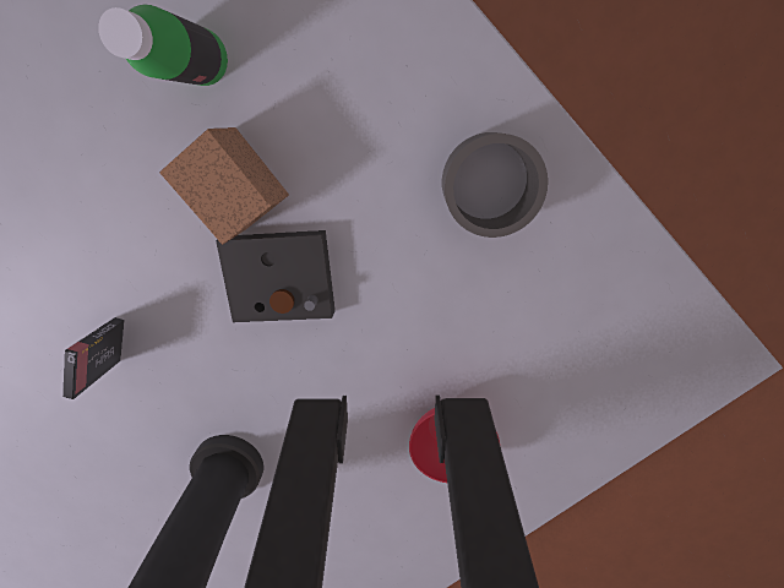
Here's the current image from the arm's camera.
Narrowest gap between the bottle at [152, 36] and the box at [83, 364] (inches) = 10.9
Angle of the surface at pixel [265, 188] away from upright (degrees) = 1
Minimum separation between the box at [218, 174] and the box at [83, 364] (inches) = 7.4
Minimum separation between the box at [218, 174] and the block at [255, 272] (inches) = 0.2
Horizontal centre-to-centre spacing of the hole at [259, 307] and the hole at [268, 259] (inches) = 2.2
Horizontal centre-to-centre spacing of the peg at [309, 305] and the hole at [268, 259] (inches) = 2.5
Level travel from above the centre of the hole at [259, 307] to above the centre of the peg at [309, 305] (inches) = 2.3
